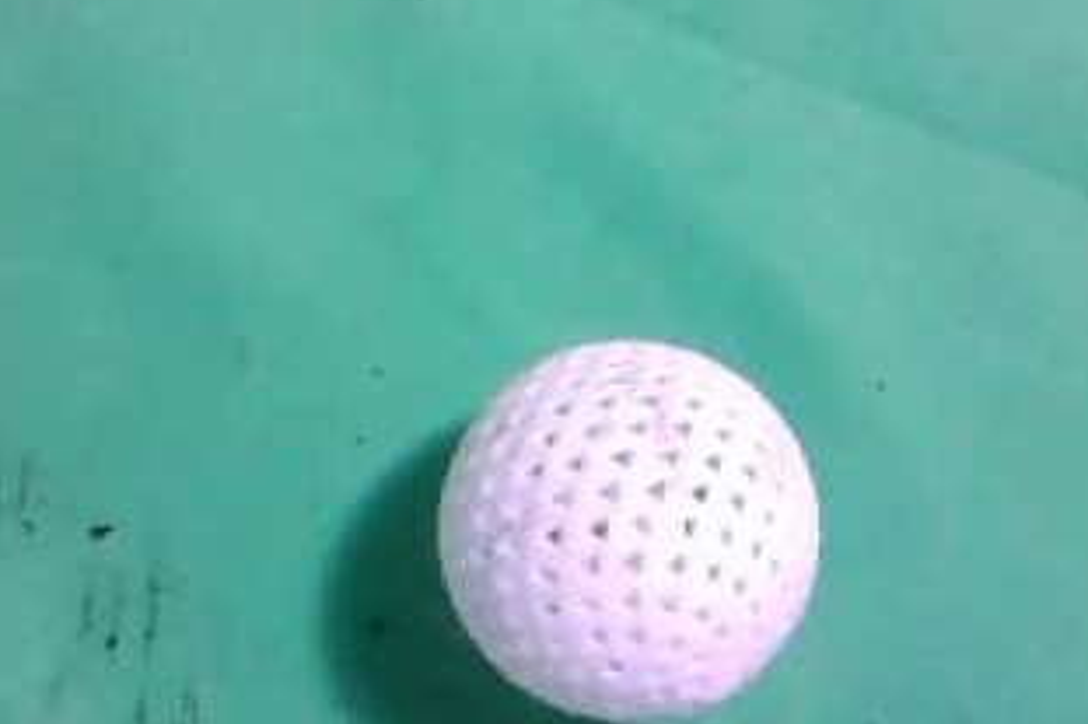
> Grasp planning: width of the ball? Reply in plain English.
Somewhere near 4.0 centimeters.
